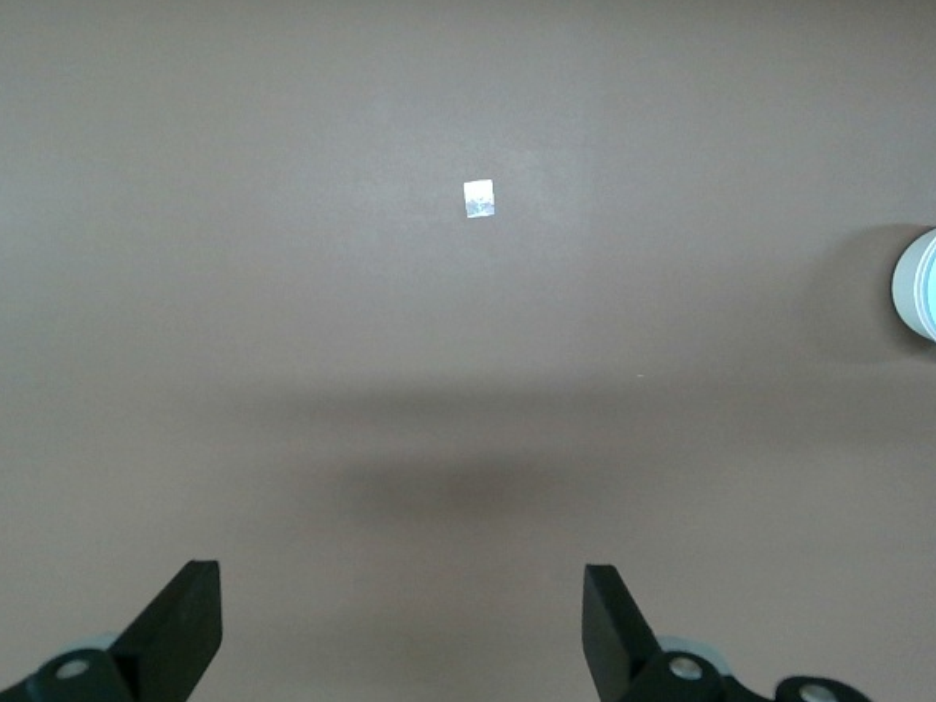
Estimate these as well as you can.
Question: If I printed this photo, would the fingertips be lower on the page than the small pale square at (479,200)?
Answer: yes

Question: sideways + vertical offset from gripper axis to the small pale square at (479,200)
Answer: 1.6 in right / 6.0 in up

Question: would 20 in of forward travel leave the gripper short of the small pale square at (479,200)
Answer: no

